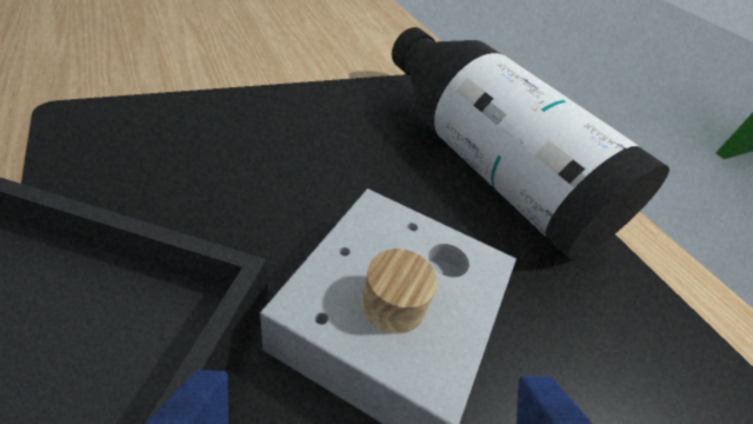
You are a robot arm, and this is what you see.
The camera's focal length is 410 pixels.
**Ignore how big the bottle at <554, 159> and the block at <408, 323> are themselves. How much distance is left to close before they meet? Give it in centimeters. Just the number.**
3.6

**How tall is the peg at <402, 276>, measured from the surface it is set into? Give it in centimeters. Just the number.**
1.7

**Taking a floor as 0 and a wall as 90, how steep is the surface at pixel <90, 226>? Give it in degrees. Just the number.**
90

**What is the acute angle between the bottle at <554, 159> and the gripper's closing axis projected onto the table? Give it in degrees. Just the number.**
58

